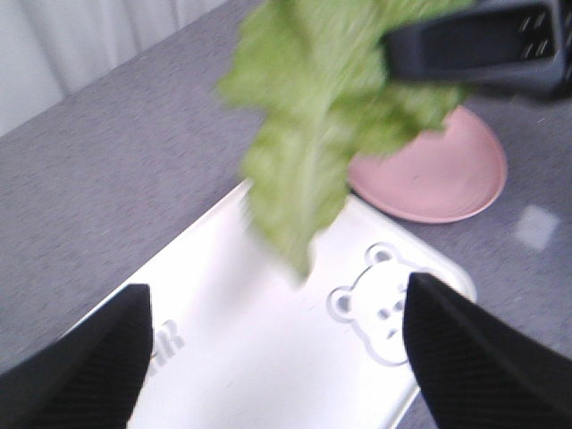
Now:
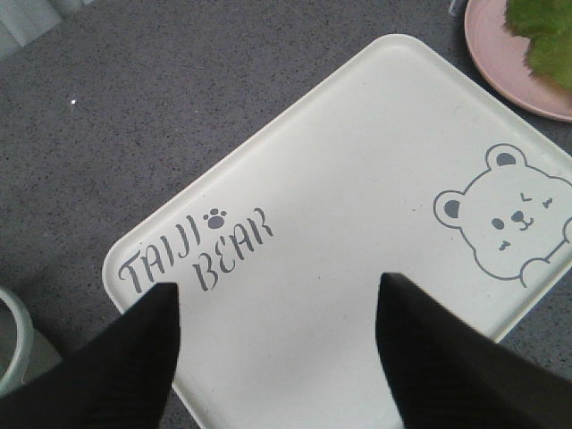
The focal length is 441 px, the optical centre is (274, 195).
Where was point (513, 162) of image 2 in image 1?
[390, 257]
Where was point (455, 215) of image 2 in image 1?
[346, 310]
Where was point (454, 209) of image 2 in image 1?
[345, 304]
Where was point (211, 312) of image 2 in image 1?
out of view
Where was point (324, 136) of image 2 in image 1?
[227, 247]
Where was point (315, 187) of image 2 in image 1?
[220, 296]
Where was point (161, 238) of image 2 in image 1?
hidden
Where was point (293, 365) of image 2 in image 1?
out of view
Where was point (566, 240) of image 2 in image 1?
hidden
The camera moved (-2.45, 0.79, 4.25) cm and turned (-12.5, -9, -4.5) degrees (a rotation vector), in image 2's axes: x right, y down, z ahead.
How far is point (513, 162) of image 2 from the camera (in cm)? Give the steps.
Match in image 1: (390, 257)
Lens distortion: small
Corrected for the turn = (390, 257) rotated by (12.5, 9, 4.5) degrees = (465, 173)
Disparity in x = 465 - 513 = -48 px
Pixels from centre = 465 - 274 = 191 px
Depth = (focal length * move right - pixels from centre * move ahead) / disparity = (441 * (-2.45) - 191 * 4.25) / (-48) = (-1080.45 - 811.75) / (-48) = -1892.2 / (-48) = 39.4 cm
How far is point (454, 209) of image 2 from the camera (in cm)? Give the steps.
Match in image 1: (345, 304)
Lens distortion: small
Corrected for the turn = (345, 304) rotated by (12.5, 9, 4.5) degrees = (410, 216)
Disparity in x = 410 - 454 = -44 px
Pixels from centre = 410 - 274 = 136 px
Depth = (focal length * move right - pixels from centre * move ahead) / disparity = (441 * (-2.45) - 136 * 4.25) / (-44) = (-1080.45 - 578) / (-44) = -1658.45 / (-44) = 37.7 cm
